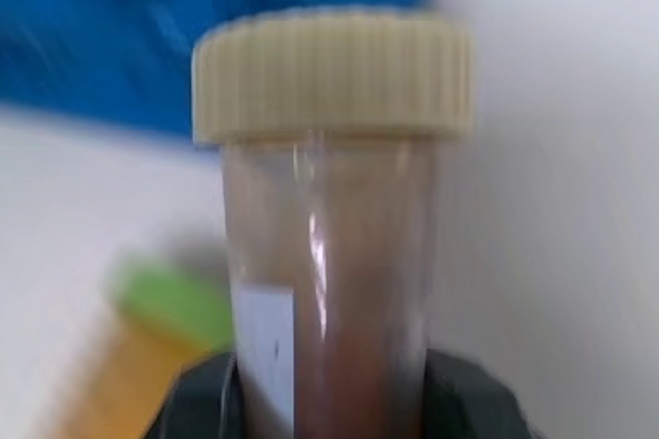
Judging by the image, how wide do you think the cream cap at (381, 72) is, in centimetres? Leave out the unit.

1.2

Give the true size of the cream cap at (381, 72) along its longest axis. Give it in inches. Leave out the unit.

1.2

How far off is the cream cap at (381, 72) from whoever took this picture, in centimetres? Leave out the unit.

7.0

